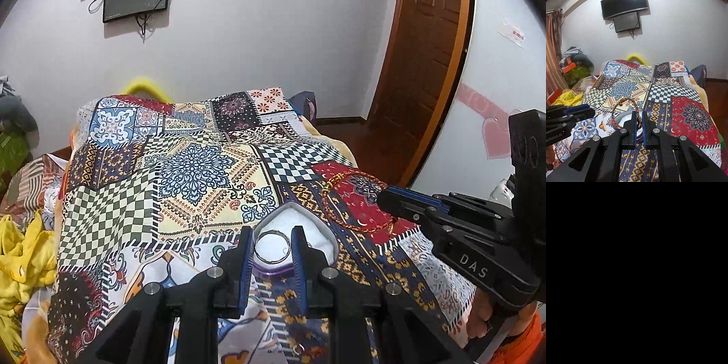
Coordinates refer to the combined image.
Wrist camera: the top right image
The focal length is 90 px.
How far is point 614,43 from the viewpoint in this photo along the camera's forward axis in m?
1.295

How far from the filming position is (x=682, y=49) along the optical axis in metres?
1.120

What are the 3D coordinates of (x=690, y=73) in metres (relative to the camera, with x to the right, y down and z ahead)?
(0.873, -0.287, 1.192)

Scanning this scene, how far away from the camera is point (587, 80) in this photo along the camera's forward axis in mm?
1030

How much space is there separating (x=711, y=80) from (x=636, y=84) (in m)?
1.773

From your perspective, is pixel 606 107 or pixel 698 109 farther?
pixel 606 107

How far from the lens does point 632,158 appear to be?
0.156 m

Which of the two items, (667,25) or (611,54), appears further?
(611,54)

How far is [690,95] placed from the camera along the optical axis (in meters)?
0.338

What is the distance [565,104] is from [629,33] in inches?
50.71

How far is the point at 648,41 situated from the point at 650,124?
136.9 cm

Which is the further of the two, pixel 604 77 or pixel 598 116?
pixel 604 77

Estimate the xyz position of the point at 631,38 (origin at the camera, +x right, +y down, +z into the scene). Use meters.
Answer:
(-0.087, -0.841, 1.201)

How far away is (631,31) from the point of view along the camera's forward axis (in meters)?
1.126

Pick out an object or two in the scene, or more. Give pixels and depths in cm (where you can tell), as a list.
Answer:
- bright patchwork cloth blanket (668, 95): 33.3 cm
- red-gold bracelet (623, 110)
- flat black screen (627, 21): 98.0 cm

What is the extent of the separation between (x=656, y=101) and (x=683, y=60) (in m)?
1.281

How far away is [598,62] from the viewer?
1563mm

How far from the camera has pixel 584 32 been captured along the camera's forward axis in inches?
46.69
